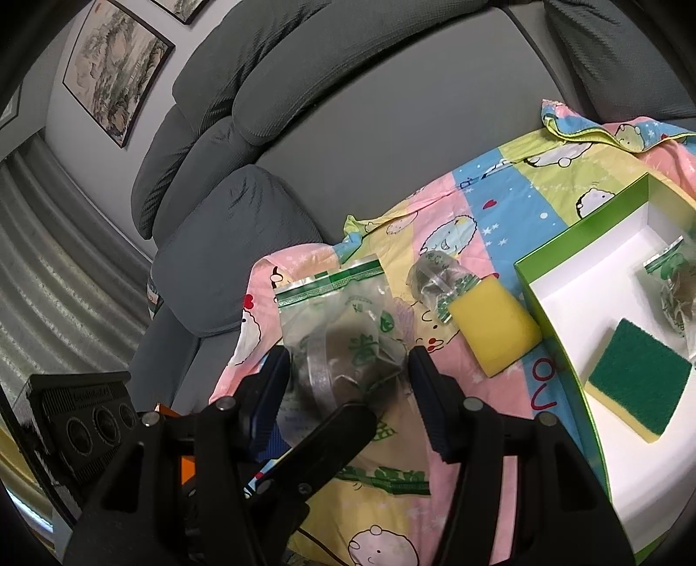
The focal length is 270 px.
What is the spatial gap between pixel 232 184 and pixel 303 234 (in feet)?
0.68

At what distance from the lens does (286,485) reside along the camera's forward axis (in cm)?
6.7

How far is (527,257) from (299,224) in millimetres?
500

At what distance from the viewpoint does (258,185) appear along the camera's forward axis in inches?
21.38

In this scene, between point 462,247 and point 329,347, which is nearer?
point 329,347

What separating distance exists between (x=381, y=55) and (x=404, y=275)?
1.574ft

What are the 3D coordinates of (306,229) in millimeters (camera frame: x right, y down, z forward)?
(-102, -125, 607)

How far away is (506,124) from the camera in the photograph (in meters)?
0.42

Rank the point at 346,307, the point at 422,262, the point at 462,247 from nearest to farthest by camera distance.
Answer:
1. the point at 346,307
2. the point at 422,262
3. the point at 462,247

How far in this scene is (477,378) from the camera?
227 millimetres

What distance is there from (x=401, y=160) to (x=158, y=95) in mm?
1035

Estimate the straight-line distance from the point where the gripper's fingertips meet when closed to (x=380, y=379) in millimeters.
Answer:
25

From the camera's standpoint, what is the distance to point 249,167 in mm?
551

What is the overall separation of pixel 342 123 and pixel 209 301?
1.940ft

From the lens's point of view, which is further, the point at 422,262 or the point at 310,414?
the point at 422,262

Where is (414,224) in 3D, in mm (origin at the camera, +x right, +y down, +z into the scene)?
(127, -116, 509)

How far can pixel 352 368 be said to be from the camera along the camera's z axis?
0.352 feet

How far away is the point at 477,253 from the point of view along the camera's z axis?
334 mm

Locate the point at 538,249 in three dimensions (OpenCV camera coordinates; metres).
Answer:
(0.158, -0.029, 0.181)

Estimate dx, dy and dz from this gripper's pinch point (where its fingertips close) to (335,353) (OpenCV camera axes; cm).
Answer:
(-0.8, -0.7, -1.7)

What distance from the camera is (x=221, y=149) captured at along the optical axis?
0.59 m

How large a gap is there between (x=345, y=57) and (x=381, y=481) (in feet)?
2.10

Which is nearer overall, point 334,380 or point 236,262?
point 334,380

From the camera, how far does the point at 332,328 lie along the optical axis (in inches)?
4.78

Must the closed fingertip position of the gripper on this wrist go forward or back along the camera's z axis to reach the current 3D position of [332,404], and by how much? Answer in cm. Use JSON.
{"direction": "back", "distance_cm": 2.5}

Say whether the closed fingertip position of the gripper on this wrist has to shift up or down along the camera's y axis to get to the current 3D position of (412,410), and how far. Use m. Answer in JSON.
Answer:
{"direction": "down", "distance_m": 0.020}

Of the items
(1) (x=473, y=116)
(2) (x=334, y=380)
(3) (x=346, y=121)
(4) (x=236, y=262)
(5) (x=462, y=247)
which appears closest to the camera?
(2) (x=334, y=380)
